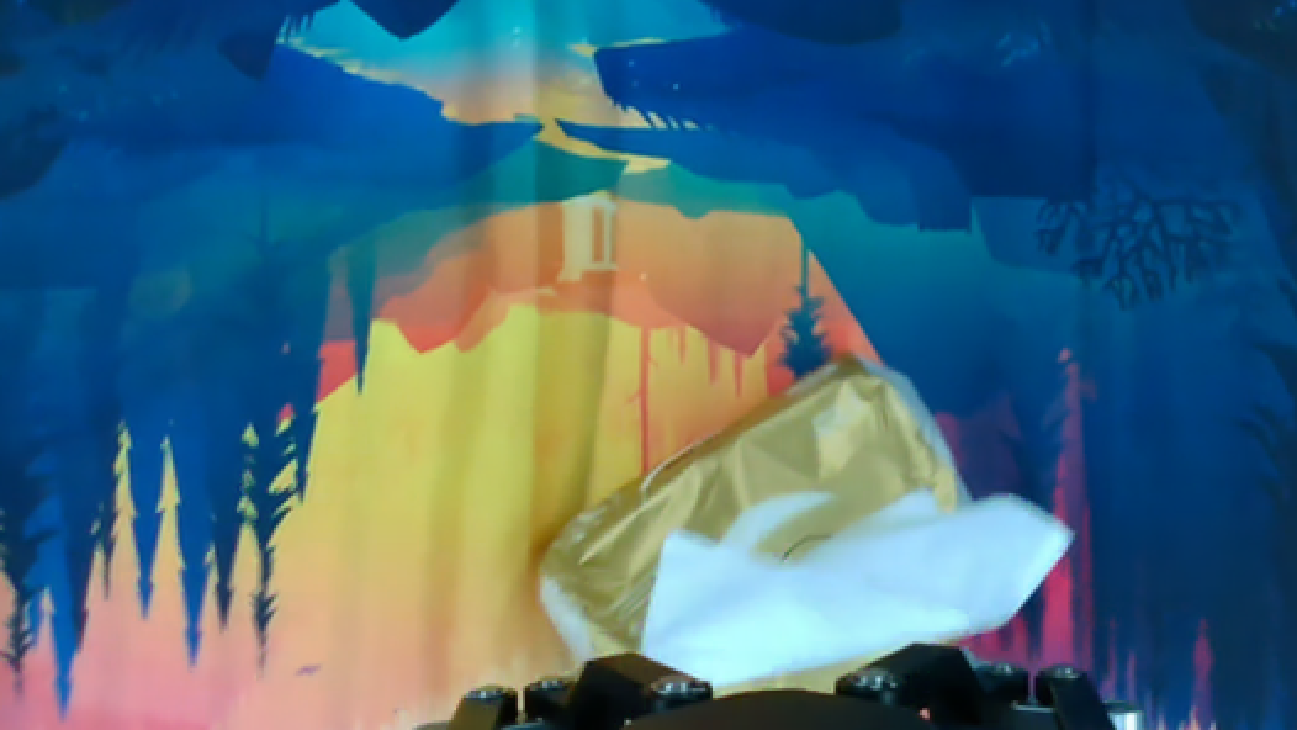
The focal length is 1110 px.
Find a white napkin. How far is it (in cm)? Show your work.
Pixel: (928, 575)
Endpoints: (649, 615), (1064, 527)
Apparent size = √((1064 − 649)² + (615 − 527)²) = 424 px
True size ≈ 12.2 cm
Depth = focal length × true size ÷ apparent size = 1110 × 12.2 ÷ 424 = 31.9 cm
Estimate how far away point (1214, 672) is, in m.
0.41
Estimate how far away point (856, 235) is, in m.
0.40
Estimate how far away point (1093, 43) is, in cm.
40.4
